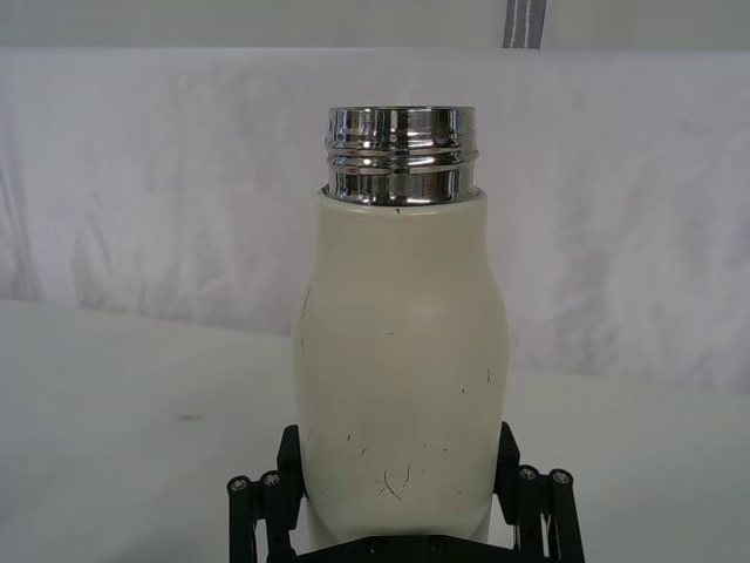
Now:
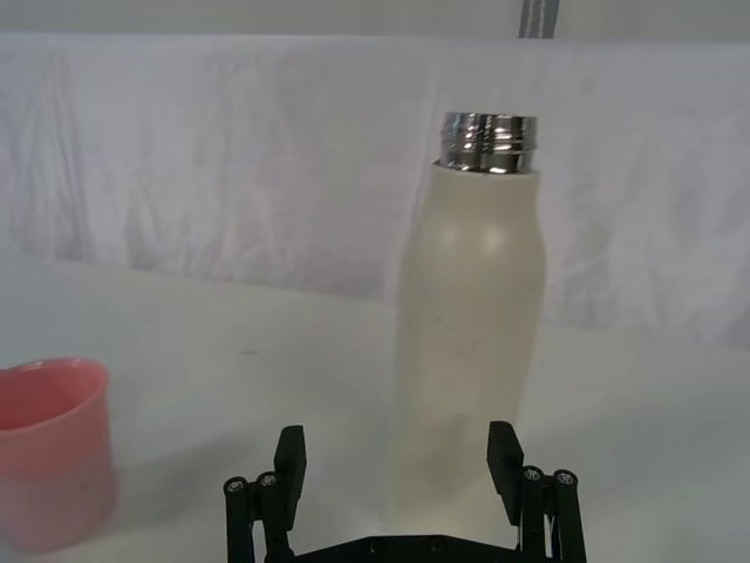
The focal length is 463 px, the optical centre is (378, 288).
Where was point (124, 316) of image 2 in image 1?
[51, 369]
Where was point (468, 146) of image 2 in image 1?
moved
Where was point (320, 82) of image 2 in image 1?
[280, 100]
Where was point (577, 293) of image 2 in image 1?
[572, 333]
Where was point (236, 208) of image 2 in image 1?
[192, 238]
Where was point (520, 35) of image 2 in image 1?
[504, 45]
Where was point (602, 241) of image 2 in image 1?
[599, 274]
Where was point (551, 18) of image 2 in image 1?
[538, 28]
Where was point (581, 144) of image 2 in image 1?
[574, 167]
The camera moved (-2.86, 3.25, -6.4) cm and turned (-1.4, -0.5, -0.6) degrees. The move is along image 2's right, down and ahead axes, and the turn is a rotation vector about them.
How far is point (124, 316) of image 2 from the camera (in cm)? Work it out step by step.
Match in image 1: (51, 369)
Lens distortion: small
Corrected for the turn = (51, 369) rotated by (1.4, 0.5, 0.6) degrees = (58, 354)
Disparity in x = 58 − 124 = -66 px
Pixels from centre = 58 − 378 = -320 px
Depth = (focal length × move right − pixels from centre × move ahead) ÷ disparity = (463 × (-2.86) − (-320) × (-6.4)) ÷ (-66) = (-1324.18 − 2048) ÷ (-66) = -3372.18 ÷ (-66) = 51.1 cm
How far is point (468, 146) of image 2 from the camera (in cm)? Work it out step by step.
Match in image 1: it moved, so can't triangulate
Estimated depth ≈ 18.4 cm
